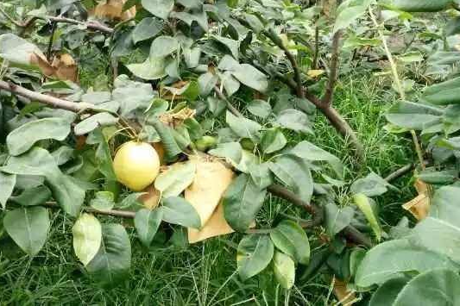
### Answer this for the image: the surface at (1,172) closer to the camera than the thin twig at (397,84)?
yes

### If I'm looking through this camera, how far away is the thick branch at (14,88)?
around 4.7 ft

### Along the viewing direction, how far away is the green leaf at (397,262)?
around 3.3 ft

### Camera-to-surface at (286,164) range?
around 4.7 ft

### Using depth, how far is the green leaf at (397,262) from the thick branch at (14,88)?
around 2.4 ft

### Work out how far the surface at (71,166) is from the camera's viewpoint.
around 4.8 ft

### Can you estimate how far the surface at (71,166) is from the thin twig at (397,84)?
around 2.4 ft

